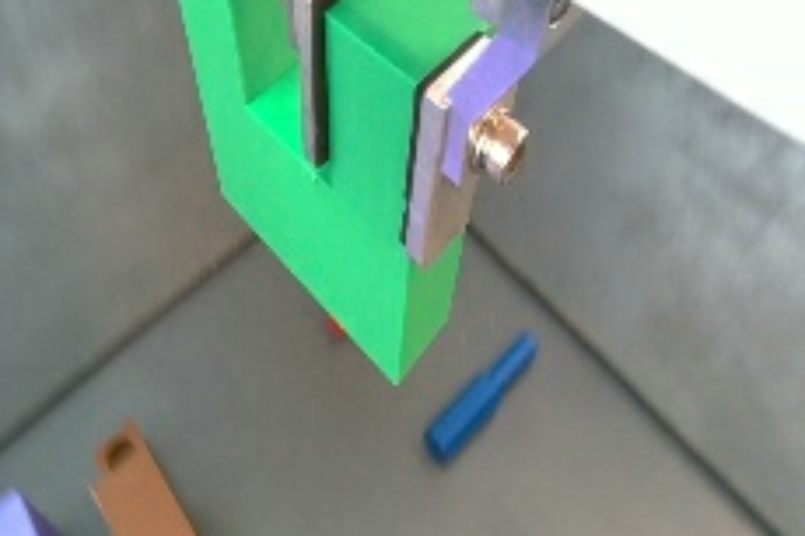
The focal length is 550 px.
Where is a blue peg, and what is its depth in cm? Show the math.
Location: (488, 394)
Edge pixels: (429, 454), (538, 345)
Apparent size = sqrt((538 - 429)^2 + (454 - 345)^2) = 154 px
Actual size ≈ 10.4 cm
Distance from the camera = focal length * actual size / apparent size = 550 * 10.4 / 154 = 37.1 cm
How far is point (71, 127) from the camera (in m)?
0.39
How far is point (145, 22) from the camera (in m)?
0.41
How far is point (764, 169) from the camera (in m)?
0.33
